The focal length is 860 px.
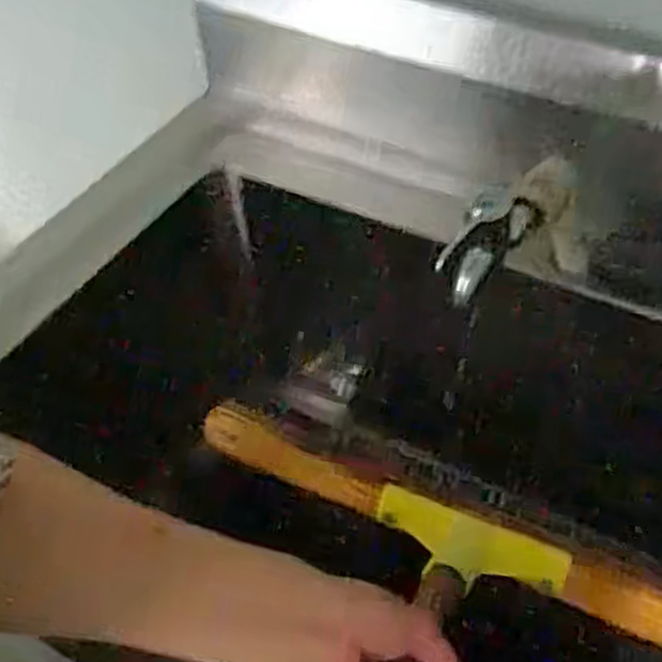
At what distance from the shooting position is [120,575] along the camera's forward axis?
412 mm

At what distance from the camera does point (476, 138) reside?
71.7 centimetres

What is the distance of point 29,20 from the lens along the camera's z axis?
2.332 ft

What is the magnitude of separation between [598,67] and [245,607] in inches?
17.82

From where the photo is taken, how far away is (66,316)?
0.715 meters

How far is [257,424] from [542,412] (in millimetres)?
229

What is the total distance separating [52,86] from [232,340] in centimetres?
27.9

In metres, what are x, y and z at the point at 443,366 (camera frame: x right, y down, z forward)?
(0.091, 0.029, 0.697)

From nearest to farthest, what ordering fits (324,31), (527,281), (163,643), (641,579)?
(163,643) → (641,579) → (527,281) → (324,31)

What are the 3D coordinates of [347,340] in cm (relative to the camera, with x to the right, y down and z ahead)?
(1.3, 0.8, 71.7)

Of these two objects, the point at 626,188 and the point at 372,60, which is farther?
the point at 372,60

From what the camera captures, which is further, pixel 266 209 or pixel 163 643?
pixel 266 209

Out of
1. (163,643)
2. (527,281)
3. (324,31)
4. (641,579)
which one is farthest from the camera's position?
(324,31)

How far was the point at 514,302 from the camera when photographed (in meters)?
0.674

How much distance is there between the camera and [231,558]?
426mm

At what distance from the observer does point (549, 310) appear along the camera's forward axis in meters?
0.667

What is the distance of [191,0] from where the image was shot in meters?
0.700

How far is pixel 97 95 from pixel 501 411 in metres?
0.449

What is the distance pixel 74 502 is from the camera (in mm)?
410

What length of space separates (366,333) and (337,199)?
0.121 meters

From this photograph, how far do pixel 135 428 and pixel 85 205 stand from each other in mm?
252

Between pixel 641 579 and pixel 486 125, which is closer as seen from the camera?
pixel 641 579

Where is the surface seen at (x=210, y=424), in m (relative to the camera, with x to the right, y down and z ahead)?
(-0.099, 0.077, 0.710)
